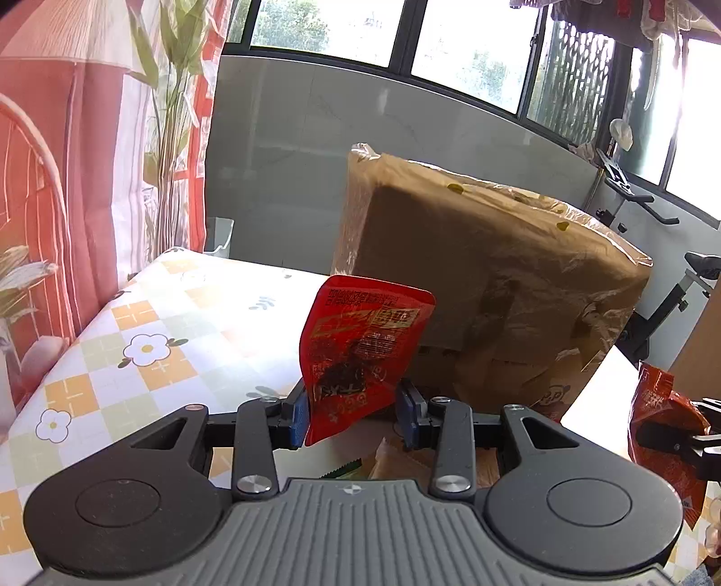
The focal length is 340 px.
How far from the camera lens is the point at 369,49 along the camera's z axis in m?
1.245

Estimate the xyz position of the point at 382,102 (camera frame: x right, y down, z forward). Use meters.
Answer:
(0.128, -0.880, 1.270)

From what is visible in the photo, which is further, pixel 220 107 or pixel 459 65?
pixel 459 65

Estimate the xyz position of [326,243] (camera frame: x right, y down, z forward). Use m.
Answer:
(-0.128, -0.296, 1.592)

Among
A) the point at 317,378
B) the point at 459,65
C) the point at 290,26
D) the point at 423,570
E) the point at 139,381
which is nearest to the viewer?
the point at 423,570

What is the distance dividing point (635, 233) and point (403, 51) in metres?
1.552

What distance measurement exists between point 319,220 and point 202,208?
820 mm

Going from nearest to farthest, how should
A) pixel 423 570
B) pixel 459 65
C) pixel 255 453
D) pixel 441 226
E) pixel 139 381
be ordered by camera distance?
1. pixel 423 570
2. pixel 255 453
3. pixel 441 226
4. pixel 139 381
5. pixel 459 65

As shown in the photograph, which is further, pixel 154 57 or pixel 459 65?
pixel 459 65

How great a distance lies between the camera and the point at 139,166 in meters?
0.420

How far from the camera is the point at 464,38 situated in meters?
1.242

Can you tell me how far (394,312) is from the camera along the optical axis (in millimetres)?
131

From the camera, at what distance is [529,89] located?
1.403 m

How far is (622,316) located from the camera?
0.260 m

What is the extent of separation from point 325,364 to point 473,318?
15.9 centimetres

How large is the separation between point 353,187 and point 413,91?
134.6 centimetres

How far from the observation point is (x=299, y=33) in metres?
1.144

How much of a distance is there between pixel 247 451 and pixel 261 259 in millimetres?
1585

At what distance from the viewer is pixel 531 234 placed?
0.677 feet

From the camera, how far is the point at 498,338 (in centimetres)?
25.7

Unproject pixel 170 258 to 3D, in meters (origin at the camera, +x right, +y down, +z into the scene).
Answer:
(-0.308, -0.080, 0.507)

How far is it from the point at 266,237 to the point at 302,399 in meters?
1.499

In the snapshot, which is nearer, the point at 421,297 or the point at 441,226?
the point at 421,297
